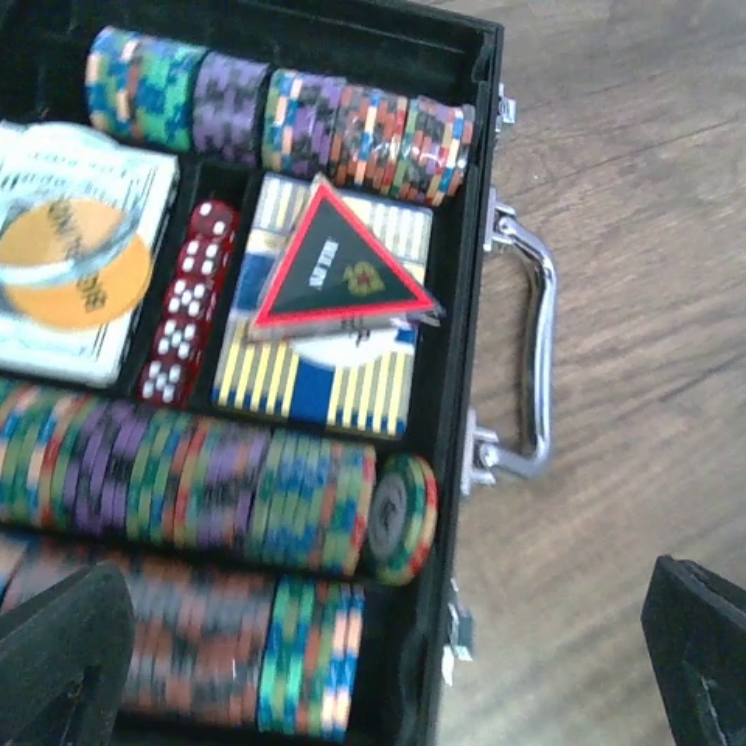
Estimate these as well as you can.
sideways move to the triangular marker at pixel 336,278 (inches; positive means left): +0.7
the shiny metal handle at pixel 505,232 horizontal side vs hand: right
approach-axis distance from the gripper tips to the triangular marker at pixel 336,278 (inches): 5.0
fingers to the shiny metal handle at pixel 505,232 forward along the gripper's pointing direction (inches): 6.8
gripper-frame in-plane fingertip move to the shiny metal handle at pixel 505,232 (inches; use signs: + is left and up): [-1.9, +0.9]
